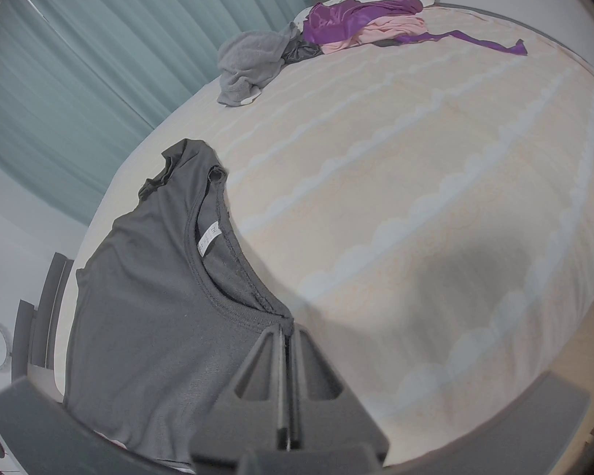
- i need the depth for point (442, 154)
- Its depth is about 11.2 cm.
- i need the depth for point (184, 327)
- Its depth is about 12.5 cm.
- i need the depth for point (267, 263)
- Its depth is about 13.2 cm.
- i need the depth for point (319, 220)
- Its depth is about 13.1 cm.
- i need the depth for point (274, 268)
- Its depth is about 12.8 cm.
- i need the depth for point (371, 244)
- Its depth is about 11.0 cm.
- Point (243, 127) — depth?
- I'd estimate 25.3 cm.
